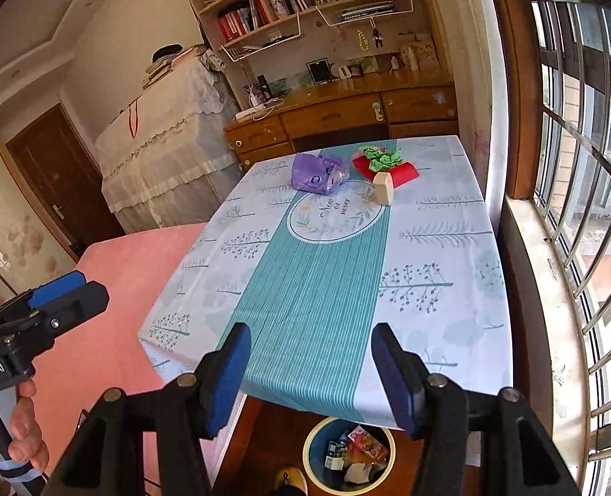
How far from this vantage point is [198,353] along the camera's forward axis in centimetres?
38.1

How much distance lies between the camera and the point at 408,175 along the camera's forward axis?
0.508 meters

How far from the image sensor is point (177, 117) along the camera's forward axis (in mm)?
1306

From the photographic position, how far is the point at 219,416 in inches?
2.72

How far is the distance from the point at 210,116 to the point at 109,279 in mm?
1017

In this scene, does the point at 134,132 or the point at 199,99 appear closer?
the point at 199,99

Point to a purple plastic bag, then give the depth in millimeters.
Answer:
(317, 172), 586 millimeters

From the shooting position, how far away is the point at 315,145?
123.3cm

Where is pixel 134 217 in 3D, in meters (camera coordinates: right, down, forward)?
(-1.426, -0.268, 1.883)

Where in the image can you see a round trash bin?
(348,455)

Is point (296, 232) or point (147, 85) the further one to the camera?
point (147, 85)

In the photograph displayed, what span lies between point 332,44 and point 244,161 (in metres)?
0.884

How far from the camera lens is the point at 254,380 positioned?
0.322 meters

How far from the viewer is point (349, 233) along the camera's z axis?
459mm

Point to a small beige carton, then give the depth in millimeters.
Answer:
[383, 189], 449 millimeters

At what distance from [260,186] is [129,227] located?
1.944 m

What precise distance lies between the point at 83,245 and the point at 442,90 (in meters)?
3.589

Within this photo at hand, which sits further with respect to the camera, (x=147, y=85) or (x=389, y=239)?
(x=147, y=85)

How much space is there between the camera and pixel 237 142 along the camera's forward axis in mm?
1323

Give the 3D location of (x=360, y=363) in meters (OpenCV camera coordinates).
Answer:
(0.065, 0.137, 0.293)
